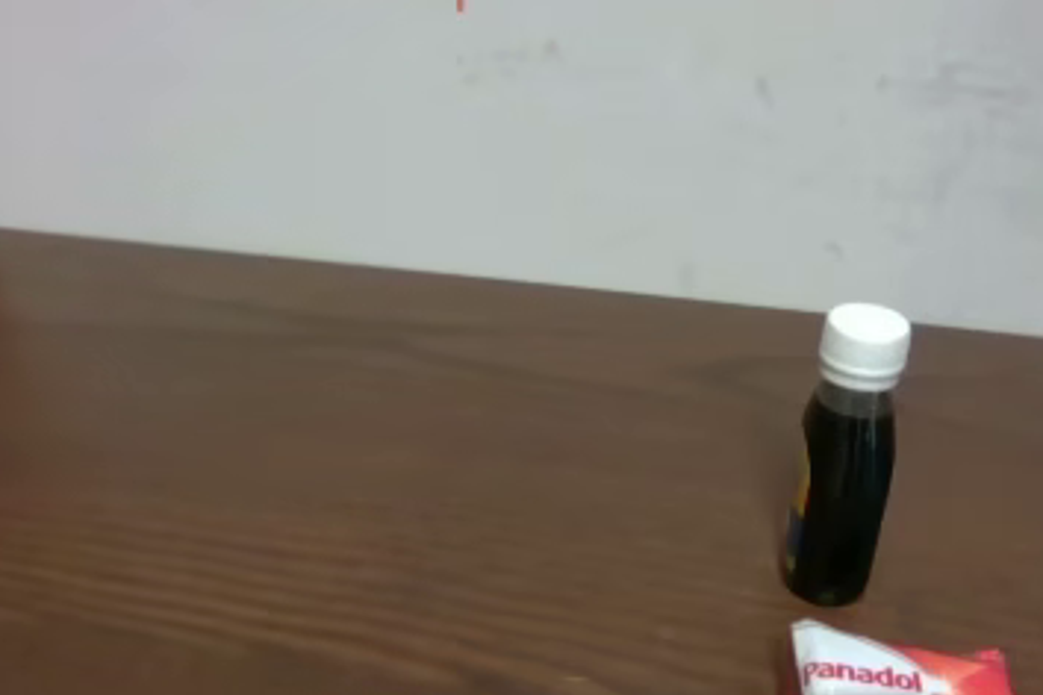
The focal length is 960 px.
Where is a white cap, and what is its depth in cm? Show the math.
Location: (864, 331)
Opposite edges: (864, 304), (864, 390)
Size in the image = 390 - 304 = 86 px
True size ≈ 2.9 cm
Distance from the camera = focal length × true size / size in the image = 960 × 2.9 / 86 = 32.4 cm
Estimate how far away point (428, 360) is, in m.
0.528
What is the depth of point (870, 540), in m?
0.357
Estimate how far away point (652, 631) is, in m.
0.355
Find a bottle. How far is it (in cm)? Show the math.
Location: (838, 507)
Opposite edges: (804, 448), (892, 461)
Size in the image = √((892 - 804)² + (461 - 448)²) = 89 px
True size ≈ 3.1 cm
Distance from the camera = focal length × true size / size in the image = 960 × 3.1 / 89 = 33.4 cm
